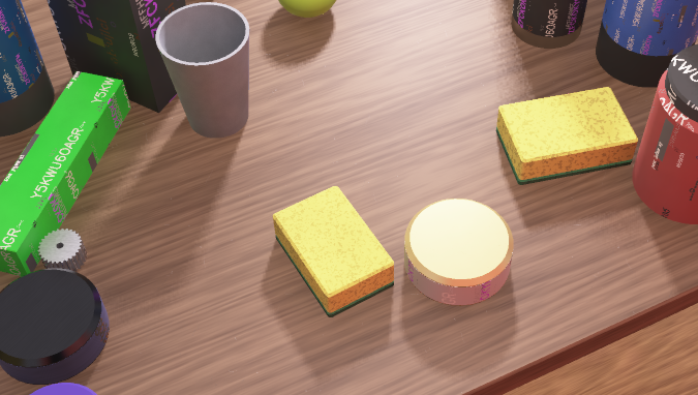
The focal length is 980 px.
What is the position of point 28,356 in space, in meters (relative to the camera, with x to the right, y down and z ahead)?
(-0.228, 0.113, 0.708)

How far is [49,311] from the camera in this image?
0.731m

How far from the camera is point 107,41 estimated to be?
2.824 feet

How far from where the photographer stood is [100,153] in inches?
34.12

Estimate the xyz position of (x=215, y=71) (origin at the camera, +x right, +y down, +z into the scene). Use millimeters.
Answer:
(-109, -103, 805)

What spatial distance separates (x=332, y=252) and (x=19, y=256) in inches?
9.55

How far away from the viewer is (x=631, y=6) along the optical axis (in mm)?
846

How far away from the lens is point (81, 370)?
28.84 inches

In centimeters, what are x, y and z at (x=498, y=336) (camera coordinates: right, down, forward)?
(11.4, 10.6, 74.5)

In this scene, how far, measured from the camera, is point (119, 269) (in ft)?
2.609

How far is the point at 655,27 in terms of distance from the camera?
2.783ft

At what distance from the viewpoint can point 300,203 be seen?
791mm

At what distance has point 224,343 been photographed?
74.9cm
